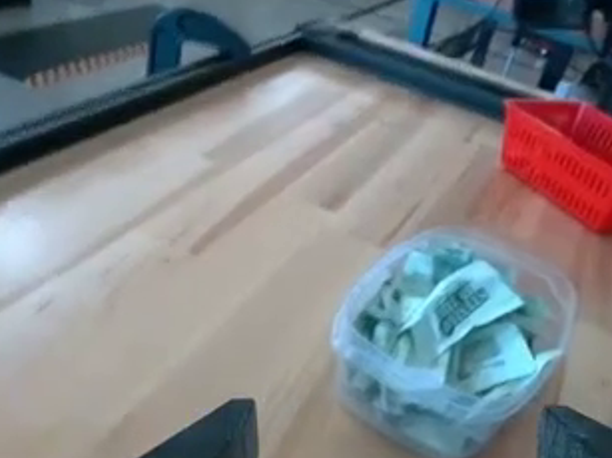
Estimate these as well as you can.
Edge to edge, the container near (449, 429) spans 101 millimeters.
